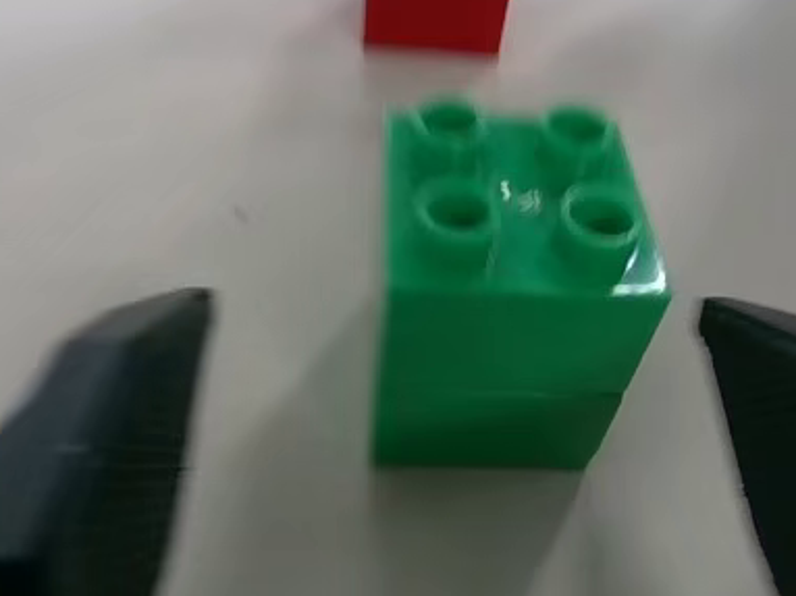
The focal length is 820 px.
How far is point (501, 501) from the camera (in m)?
0.112
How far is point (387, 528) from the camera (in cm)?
10.9
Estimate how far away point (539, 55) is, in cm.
19.2
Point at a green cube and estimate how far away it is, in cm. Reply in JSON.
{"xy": [528, 287], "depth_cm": 9.3}
